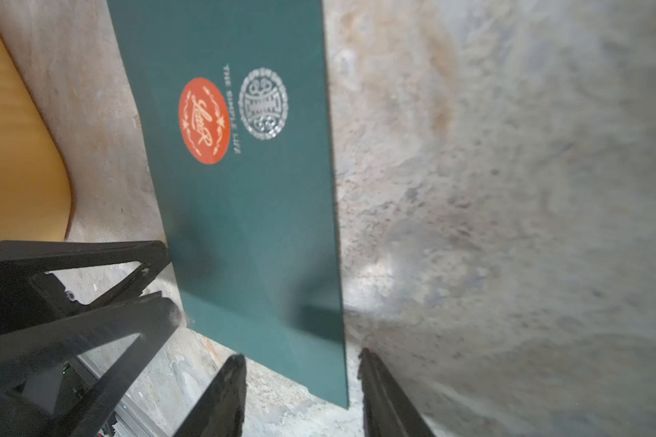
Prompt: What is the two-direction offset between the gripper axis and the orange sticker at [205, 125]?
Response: left 4.1cm, up 6.8cm

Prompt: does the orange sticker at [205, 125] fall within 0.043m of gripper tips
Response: no

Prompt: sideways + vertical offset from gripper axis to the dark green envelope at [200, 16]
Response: left 3.9cm, up 10.4cm

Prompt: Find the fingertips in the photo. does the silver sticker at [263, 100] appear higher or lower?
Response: higher

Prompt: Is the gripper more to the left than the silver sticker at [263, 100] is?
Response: no

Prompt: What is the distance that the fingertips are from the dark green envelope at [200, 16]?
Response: 12.4cm

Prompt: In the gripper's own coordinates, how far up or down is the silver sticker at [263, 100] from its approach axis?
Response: up 7.9cm

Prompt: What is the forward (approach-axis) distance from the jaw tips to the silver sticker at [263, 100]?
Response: 3.6cm

